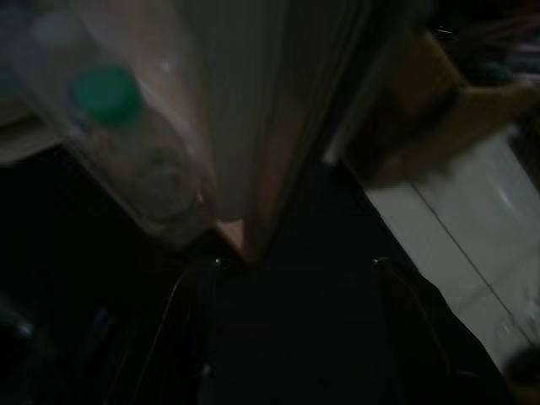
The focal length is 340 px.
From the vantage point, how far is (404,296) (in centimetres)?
8.5

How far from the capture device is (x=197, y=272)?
91mm

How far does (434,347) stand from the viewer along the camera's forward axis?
7.0 centimetres

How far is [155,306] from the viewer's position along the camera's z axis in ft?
0.258

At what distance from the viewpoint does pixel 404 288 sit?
0.086 m

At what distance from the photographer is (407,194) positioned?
1.451ft

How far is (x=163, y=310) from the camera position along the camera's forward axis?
0.077 meters
